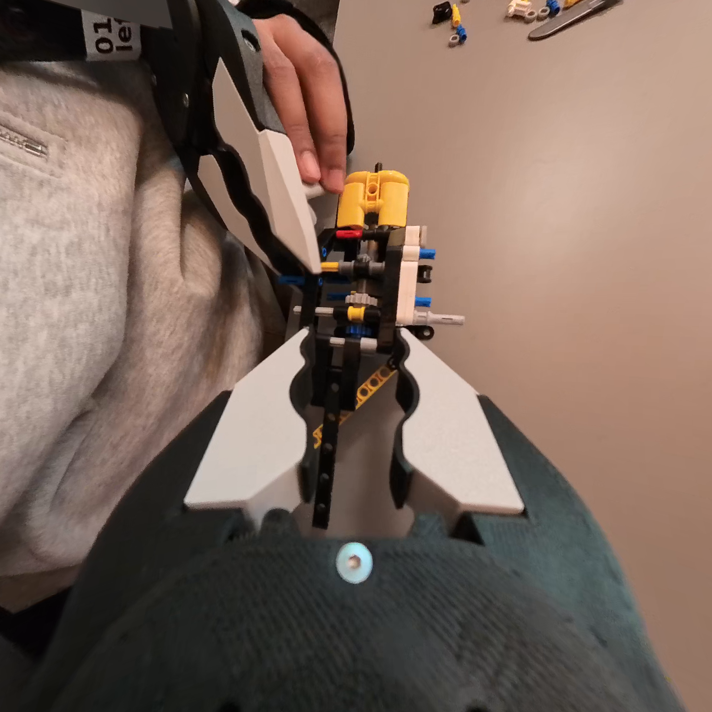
Guess how far the surface at [68, 84] is from the lens. Tell me briefly. Somewhere near 14.9 centimeters.
Judging from the image, how far is the surface at [700, 204] from the surface at [68, 84]? Tell me briefly. Somewhere around 34.8 centimeters.
I'd like the distance from the camera to the surface at [700, 204]. Tell me briefly. 17.3 centimeters or so.
Depth of the surface at [352, 218] from the viewer? Answer in a sentence. It's about 16.9 centimeters away.
How far away does the surface at [399, 541] sit from the point where this was shot? Answer in a sentence. It's 5.4 centimeters away.
Is it more than 30 centimeters from the camera to the surface at [154, 108]? Reply YES or NO. NO
Say which is nearer to the lens: the surface at [396, 93] or the surface at [645, 234]. Tell me briefly. The surface at [645, 234], by the look of it.
Give an estimate of the distance between the surface at [645, 234] and the surface at [352, 218]. Tell me briefly. Straight line: 17.4 centimeters.
